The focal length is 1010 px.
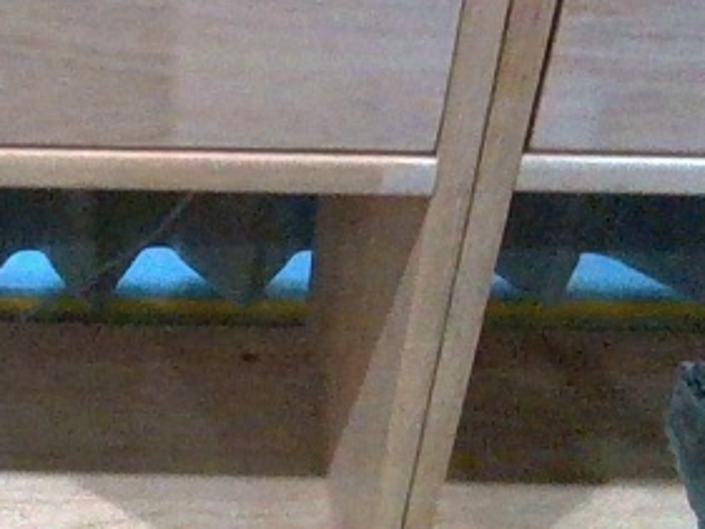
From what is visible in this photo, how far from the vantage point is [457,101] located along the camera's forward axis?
0.421 metres

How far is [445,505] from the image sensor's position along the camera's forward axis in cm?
71.3

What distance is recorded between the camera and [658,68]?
16.83 inches

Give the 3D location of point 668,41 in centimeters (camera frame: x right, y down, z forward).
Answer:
(12.5, -9.0, 42.0)

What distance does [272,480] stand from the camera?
724mm

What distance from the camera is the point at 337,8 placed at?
0.390 metres

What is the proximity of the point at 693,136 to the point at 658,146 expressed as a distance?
15 millimetres

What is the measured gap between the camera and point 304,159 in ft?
1.411

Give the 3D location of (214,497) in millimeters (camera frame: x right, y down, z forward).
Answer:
(-98, 162, 708)

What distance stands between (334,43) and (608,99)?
118 millimetres

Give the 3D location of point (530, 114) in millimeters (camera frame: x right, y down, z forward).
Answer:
(73, -64, 436)

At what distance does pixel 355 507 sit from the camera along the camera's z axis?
25.16 inches

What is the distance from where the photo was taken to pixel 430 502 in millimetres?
590

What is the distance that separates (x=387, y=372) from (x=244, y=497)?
225mm

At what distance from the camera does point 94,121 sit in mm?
404
